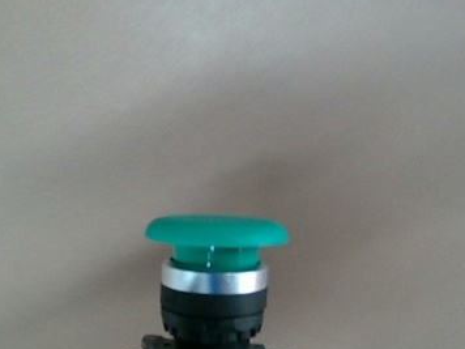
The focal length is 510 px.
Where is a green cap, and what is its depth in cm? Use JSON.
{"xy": [214, 232], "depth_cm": 13.4}
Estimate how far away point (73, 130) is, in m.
0.270
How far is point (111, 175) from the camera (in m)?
0.277
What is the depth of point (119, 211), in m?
0.282
